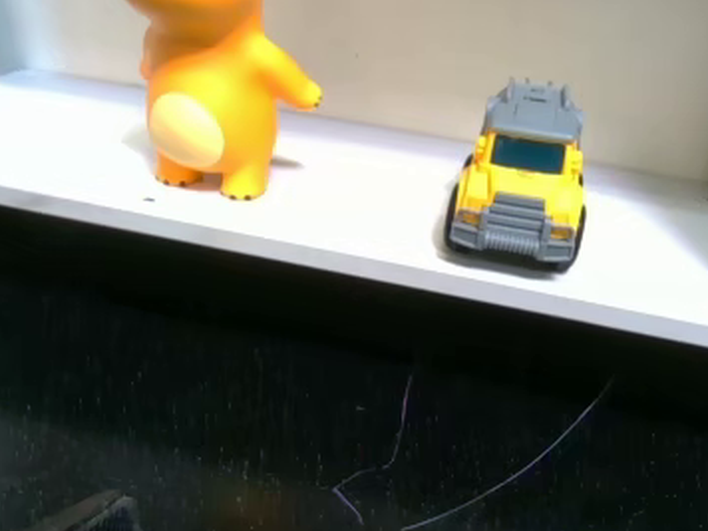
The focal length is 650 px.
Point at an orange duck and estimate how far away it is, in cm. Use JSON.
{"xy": [203, 84], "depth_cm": 30.4}
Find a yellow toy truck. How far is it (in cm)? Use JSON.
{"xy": [524, 174], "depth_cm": 28.7}
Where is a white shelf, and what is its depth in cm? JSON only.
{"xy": [382, 203], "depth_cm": 35.4}
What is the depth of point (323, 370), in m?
0.383
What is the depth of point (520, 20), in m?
0.407
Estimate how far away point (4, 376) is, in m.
0.348
